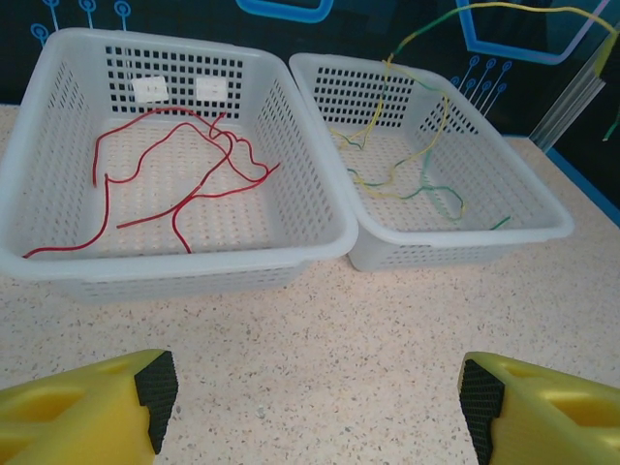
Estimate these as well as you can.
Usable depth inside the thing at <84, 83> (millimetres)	101
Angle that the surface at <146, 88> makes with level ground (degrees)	75
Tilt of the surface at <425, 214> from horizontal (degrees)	1
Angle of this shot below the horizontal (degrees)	46
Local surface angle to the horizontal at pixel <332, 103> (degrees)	78
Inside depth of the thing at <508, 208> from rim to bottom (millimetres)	99
